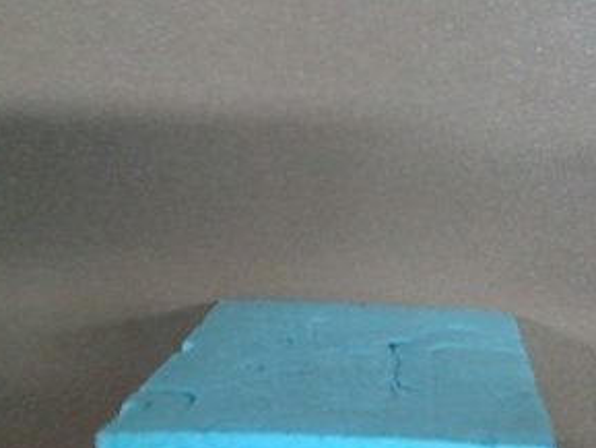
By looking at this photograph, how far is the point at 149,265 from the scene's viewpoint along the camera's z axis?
0.544 ft

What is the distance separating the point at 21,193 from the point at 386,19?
0.08 m

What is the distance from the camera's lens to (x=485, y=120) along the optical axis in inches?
5.91

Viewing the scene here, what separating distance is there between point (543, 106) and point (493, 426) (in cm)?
6.8

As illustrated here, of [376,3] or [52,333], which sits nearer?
[376,3]

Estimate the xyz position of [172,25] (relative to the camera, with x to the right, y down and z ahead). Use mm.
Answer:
(-24, -38, 157)

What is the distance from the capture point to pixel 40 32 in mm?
161

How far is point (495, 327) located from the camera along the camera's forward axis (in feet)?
0.48

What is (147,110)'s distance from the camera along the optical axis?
160 millimetres

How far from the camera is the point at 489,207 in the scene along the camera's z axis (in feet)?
0.50

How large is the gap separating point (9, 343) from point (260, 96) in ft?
0.24

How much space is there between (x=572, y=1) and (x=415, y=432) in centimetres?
8.7

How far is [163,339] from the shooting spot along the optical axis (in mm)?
168

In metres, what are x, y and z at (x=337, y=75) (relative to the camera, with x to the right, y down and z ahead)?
(0.008, -0.029, 0.153)

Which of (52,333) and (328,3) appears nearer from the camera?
(328,3)

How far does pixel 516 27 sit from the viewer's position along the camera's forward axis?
0.480ft

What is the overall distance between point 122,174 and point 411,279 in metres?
0.06

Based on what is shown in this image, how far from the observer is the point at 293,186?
0.519ft

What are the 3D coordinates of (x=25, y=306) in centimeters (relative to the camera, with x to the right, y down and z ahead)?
(-5.4, 1.6, 17.2)

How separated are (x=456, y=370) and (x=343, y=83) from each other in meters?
0.06
